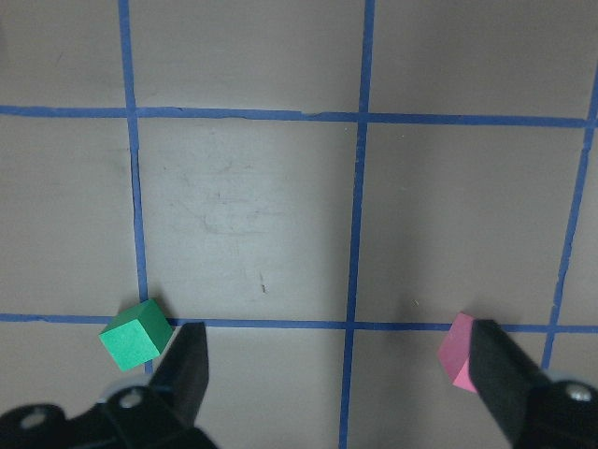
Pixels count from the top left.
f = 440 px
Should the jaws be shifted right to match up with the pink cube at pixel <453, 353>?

Yes.

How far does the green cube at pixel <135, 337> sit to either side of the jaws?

197 millimetres left.

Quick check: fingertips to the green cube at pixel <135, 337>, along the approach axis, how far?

273 millimetres.

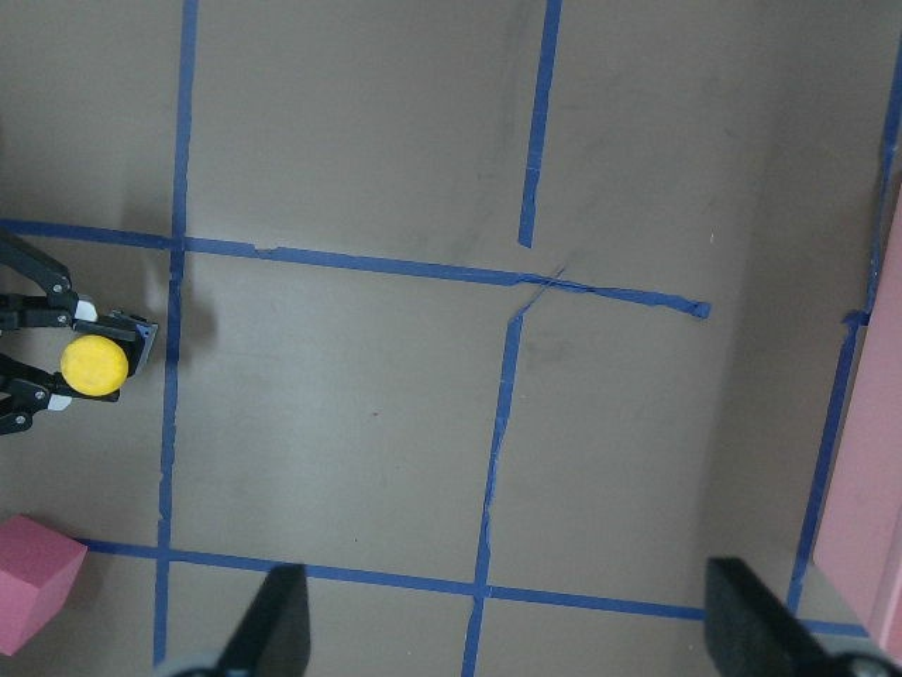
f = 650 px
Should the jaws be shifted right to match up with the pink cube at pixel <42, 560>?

No.

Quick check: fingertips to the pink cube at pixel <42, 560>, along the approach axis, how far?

290 millimetres.

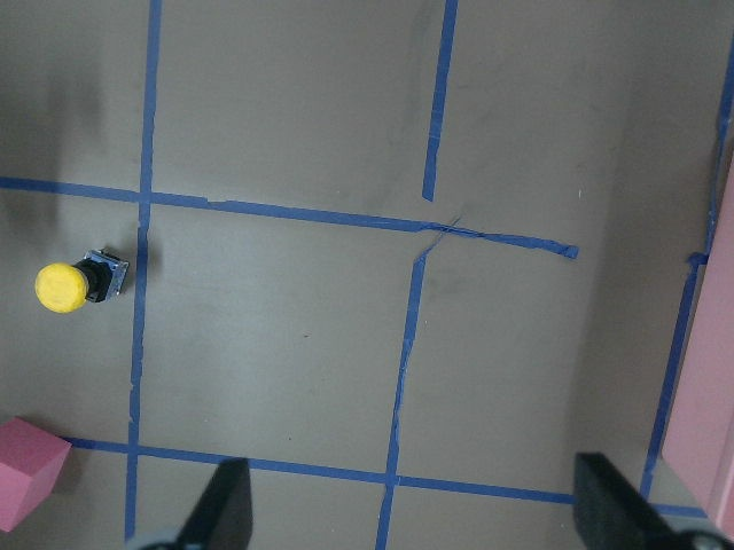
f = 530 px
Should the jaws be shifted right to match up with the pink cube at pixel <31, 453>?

No.

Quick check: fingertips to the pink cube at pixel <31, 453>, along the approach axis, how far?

291 millimetres.

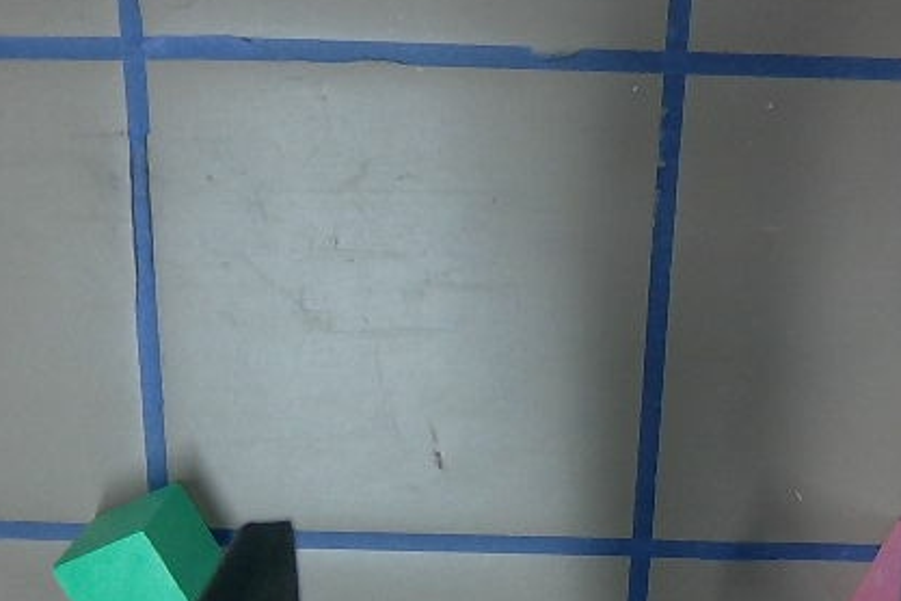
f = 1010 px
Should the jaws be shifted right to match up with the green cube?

No.

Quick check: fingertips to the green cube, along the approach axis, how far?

265 millimetres.

